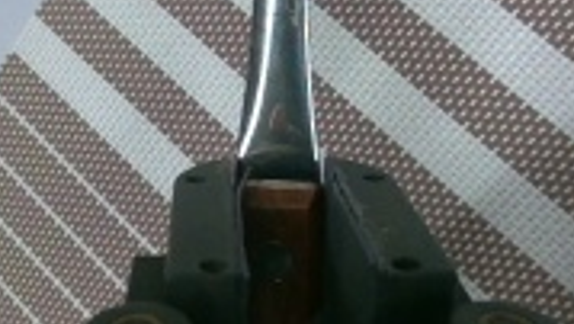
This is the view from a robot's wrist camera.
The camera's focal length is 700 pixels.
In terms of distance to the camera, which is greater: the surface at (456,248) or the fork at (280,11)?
The surface at (456,248), it's more distant.
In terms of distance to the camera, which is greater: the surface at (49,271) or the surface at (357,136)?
The surface at (49,271), it's more distant.
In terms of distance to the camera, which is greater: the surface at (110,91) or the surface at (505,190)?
The surface at (110,91), it's more distant.
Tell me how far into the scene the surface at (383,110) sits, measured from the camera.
Looks like 15.0 cm.
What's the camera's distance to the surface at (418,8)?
It's about 14.7 cm away.
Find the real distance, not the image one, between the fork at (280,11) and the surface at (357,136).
Close to 5.7 cm.
